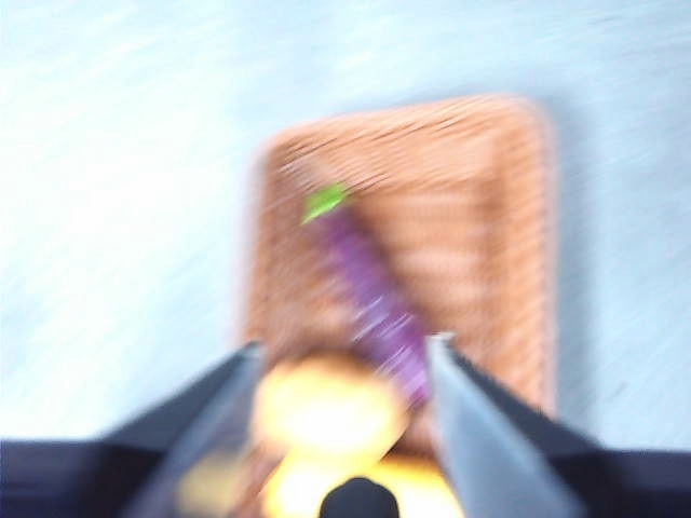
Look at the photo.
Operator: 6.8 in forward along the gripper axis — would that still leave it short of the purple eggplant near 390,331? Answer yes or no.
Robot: no
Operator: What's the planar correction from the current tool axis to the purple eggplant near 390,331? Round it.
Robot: right by 2 cm / down by 7 cm
